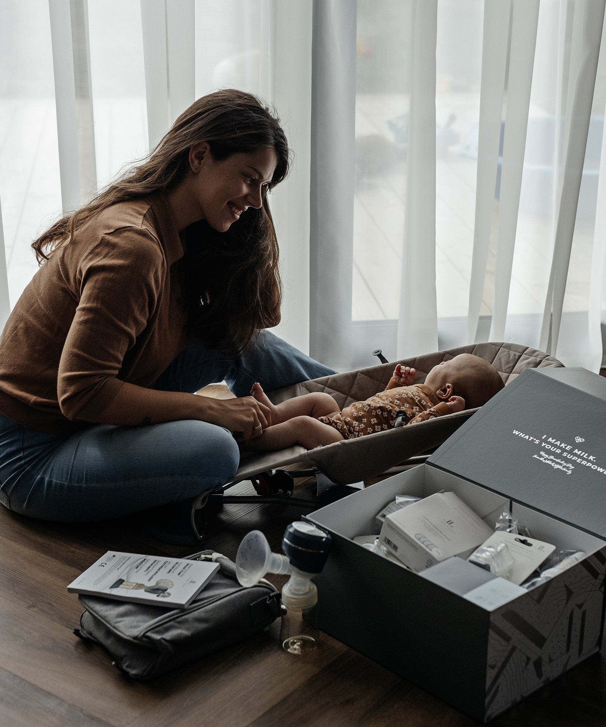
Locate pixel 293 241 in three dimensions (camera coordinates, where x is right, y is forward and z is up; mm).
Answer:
(-35, 2603, 443)

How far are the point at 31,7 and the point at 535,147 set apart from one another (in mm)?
1918

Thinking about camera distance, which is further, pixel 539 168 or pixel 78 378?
pixel 539 168

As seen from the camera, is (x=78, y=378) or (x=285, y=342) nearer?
(x=78, y=378)

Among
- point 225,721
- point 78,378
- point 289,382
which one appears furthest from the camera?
point 289,382

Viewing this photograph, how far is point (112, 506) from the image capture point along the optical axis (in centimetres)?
157

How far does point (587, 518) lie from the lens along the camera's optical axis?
4.05 ft

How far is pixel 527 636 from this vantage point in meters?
1.07

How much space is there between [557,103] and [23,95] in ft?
6.52

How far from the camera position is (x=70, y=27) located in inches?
86.8

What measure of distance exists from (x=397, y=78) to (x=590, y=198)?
1016mm

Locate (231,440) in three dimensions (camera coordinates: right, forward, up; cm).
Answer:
(-16, 159, -17)

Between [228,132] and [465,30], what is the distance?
1.58m

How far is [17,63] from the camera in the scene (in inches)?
88.7

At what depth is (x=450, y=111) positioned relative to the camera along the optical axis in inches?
108

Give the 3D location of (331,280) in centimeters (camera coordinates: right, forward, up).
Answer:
(11, 270, 31)

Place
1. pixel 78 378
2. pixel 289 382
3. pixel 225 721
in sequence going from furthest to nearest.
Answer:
1. pixel 289 382
2. pixel 78 378
3. pixel 225 721

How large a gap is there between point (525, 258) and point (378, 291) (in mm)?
686

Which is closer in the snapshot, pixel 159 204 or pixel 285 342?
pixel 159 204

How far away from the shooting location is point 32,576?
1.46 metres

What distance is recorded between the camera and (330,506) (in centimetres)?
129

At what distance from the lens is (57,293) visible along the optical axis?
5.11ft

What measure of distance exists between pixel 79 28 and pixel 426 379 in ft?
5.05
